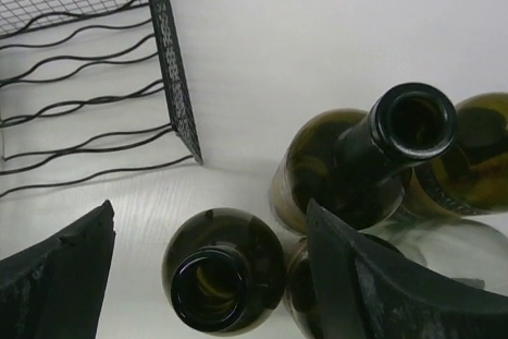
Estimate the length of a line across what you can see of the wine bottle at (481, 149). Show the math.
Real size ~ 7.2 cm
Endpoints: (479, 95), (485, 213)
Size in pixels = sqrt((485 - 479)**2 + (213 - 95)**2) = 118 px
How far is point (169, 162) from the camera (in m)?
0.445
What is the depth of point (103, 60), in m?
0.472
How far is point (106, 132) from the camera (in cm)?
45.8
